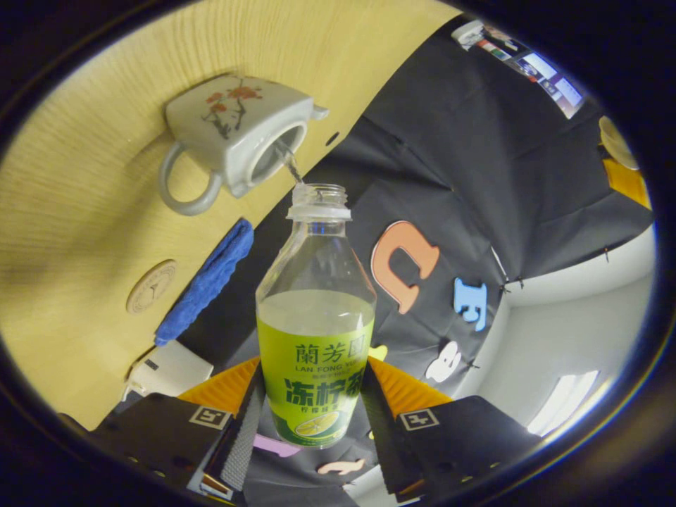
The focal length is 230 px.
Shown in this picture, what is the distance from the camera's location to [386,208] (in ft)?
2.707

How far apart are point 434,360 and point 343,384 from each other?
3.395 ft

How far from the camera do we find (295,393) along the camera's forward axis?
9.0cm

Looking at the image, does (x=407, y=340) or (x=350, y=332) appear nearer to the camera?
(x=350, y=332)

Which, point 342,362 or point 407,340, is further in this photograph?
point 407,340

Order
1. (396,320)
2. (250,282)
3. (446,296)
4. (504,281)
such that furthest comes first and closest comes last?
(504,281), (446,296), (396,320), (250,282)

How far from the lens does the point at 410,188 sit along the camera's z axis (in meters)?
0.895

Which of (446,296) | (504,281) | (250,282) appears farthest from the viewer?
(504,281)

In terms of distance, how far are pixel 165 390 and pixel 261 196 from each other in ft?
1.755

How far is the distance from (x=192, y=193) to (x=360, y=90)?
15.71 inches

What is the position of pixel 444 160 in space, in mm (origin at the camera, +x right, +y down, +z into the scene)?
(437, -423, 763)

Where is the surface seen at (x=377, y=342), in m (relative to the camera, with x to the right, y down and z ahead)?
(0.150, 0.363, 0.754)

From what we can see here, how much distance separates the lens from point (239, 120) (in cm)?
8.8

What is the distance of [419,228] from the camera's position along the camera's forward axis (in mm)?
887

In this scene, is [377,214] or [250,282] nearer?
[250,282]

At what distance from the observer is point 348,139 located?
0.796m

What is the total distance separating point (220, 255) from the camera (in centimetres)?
46.3

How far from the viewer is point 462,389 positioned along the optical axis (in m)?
1.066

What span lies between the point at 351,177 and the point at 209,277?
0.607 m

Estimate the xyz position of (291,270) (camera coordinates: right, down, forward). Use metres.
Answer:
(-0.020, 0.009, 0.097)

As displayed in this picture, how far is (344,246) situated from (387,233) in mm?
731

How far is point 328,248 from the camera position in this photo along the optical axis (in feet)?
0.334
